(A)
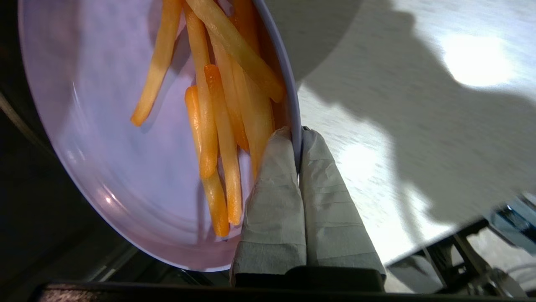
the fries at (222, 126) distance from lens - 5.8 inches.
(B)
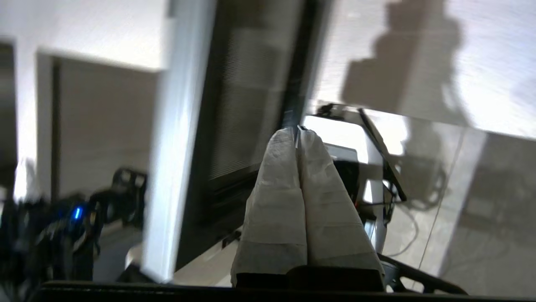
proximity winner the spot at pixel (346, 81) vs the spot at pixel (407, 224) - The spot at pixel (346, 81).
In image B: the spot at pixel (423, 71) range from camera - 14.4 inches.
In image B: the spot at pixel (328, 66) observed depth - 16.3 inches.
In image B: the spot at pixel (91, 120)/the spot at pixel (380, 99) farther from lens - The spot at pixel (91, 120).
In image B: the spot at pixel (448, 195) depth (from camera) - 41.5 inches.
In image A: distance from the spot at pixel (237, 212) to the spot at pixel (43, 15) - 7.0 inches.
